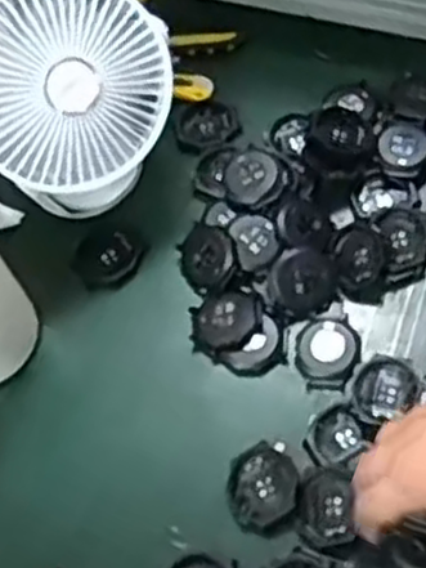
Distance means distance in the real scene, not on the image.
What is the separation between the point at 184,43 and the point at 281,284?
0.847ft

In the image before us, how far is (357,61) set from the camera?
78.7 centimetres

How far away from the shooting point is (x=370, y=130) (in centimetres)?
73.7

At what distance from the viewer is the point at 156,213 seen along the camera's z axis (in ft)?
2.453

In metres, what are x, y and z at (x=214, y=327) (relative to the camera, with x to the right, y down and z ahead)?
(0.002, 0.031, 0.684)

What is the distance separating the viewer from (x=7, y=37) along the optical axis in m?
0.618

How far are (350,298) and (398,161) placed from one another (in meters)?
0.118

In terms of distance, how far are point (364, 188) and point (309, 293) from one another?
0.103 m

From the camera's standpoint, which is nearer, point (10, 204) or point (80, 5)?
point (80, 5)

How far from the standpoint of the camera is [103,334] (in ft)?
2.411

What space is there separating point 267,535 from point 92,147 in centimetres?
29.0

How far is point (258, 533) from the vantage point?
625mm

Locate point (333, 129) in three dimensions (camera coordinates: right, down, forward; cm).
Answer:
(9.6, -12.2, 72.9)

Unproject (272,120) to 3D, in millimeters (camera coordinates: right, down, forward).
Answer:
(51, -141, 798)

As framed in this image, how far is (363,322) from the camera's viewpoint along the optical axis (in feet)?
2.253

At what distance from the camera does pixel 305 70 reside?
2.620 feet

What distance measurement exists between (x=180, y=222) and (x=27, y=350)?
0.488ft

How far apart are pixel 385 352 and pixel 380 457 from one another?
131 mm

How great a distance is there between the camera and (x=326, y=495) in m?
0.631

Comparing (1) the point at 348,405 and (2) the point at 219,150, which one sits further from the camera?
(2) the point at 219,150
